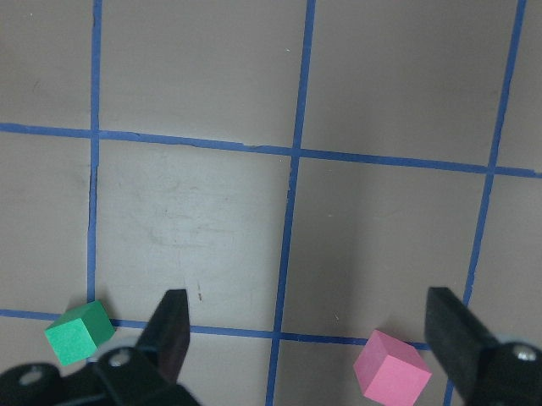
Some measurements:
- To get the tool pointing straight at the green cube at (83, 327), which way do I go and by how much? [millimetres] Format: JSON Use signs: + is right and down.
- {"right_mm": -238, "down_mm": 162}
- distance left right from fingers to the pink cube at (392, 372)? [millimetres] Format: JSON Use signs: + is right.
- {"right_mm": 116}
- Give me the range from the camera to the green cube at (83, 327). [millimetres] Format: JSON
- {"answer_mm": 449}
